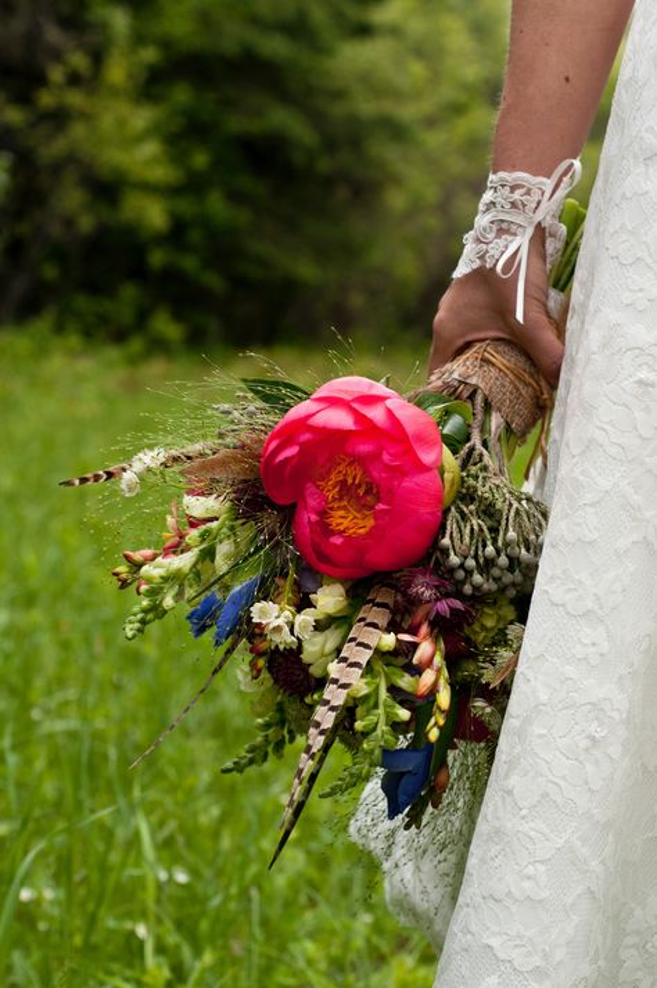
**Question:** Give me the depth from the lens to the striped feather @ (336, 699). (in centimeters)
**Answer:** 111.3 centimeters

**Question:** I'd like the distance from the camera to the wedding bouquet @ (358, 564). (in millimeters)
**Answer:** 1161 millimeters

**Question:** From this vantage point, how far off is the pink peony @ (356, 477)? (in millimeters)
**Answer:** 1159 millimeters

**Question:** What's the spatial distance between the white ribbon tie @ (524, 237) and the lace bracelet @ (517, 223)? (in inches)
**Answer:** 0.4 inches

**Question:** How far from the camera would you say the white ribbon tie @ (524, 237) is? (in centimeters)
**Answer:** 131.5 centimeters

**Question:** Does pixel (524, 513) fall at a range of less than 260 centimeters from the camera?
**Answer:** yes

